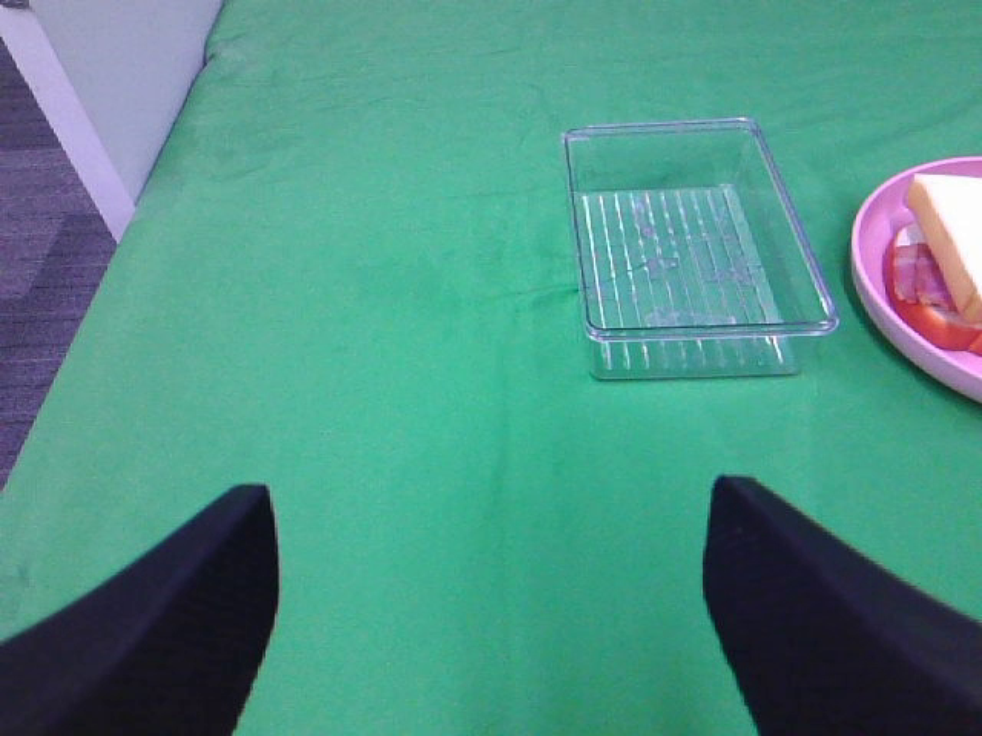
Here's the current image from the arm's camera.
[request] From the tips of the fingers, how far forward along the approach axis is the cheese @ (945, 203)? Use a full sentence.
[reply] The cheese @ (945, 203) lies ahead of the gripper tips, along the gripper axis, by 0.342 m.
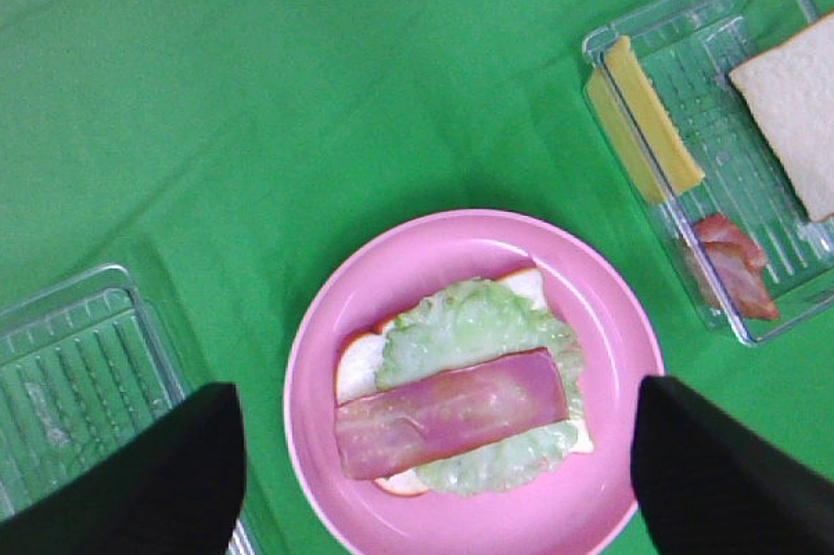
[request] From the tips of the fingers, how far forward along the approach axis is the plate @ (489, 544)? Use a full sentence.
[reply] The plate @ (489, 544) lies ahead of the gripper tips, along the gripper axis, by 0.199 m.
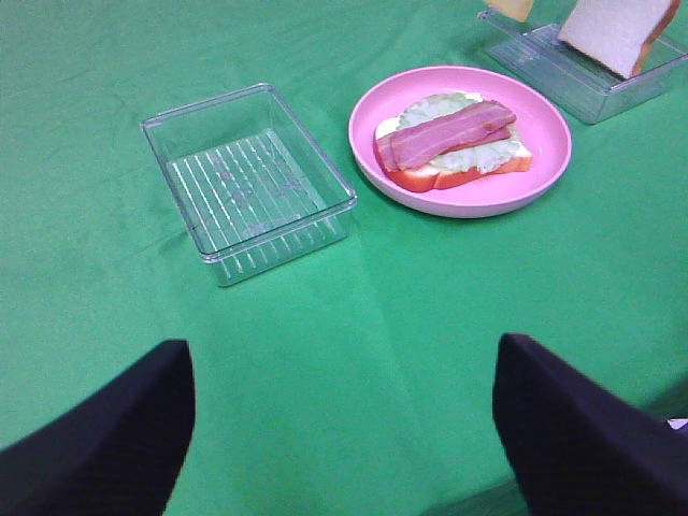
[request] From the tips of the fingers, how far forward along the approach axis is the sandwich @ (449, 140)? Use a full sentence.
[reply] The sandwich @ (449, 140) lies ahead of the gripper tips, along the gripper axis, by 0.397 m.
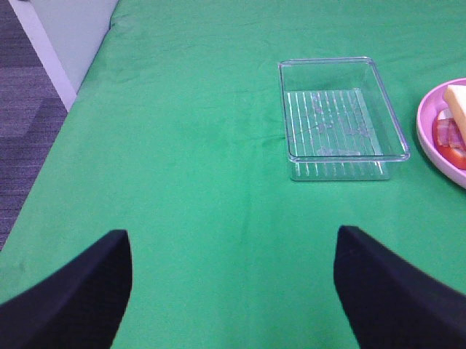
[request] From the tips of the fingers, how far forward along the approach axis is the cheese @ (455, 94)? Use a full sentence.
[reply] The cheese @ (455, 94) lies ahead of the gripper tips, along the gripper axis, by 0.345 m.
